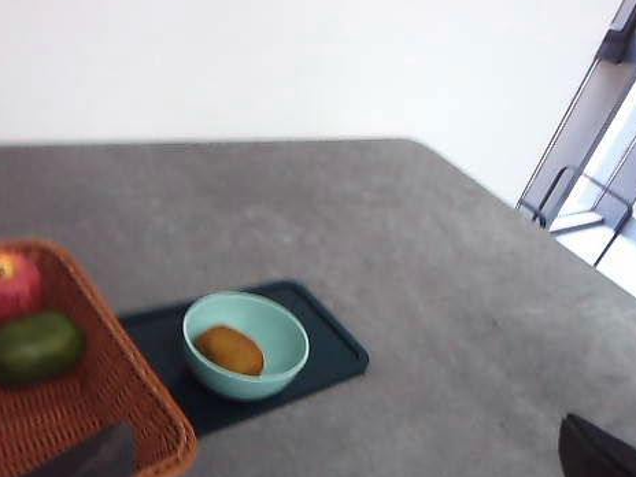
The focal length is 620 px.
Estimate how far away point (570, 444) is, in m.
0.117
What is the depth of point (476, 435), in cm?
67.1
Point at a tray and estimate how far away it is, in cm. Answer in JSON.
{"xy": [336, 359], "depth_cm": 68.8}
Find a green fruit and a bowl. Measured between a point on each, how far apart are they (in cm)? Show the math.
Green fruit: pixel (34, 347), depth ≈ 49.5 cm
Bowl: pixel (266, 322), depth ≈ 63.8 cm
Gap in the image plane ≈ 16.4 cm
Depth gap = 63.8 − 49.5 = 14.3 cm
Straight-line distance = √(gap in the image plane² + depth gap²) = √(16.4² + 14.3²) = 21.8 cm
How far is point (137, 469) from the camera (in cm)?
48.5
